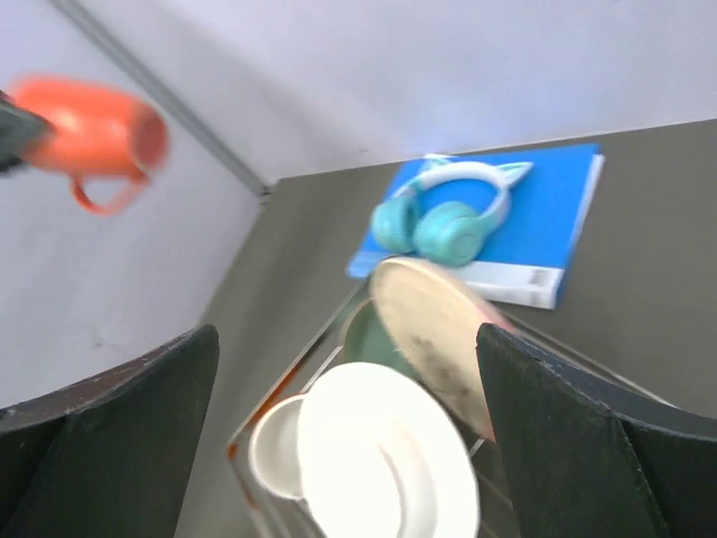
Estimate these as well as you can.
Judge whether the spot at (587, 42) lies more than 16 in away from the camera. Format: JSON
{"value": true}
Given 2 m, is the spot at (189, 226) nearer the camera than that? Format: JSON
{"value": true}
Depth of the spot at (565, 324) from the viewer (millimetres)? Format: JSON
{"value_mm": 478}
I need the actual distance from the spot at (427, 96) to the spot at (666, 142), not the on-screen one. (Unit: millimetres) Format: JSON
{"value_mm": 318}
